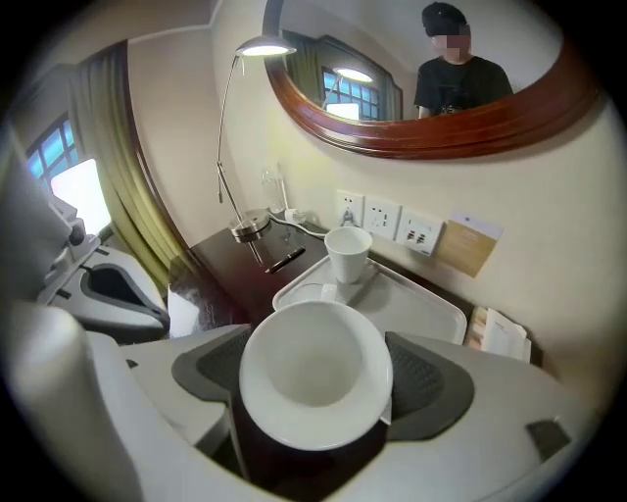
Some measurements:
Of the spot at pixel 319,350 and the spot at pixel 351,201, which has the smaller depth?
the spot at pixel 319,350
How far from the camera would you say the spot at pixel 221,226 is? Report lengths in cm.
~108.2 cm
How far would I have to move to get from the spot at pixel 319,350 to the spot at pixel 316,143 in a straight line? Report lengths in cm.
~46.9 cm
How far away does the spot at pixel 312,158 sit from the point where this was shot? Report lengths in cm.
~40.5 cm
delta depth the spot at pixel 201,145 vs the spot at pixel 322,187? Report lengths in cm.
~28.6 cm
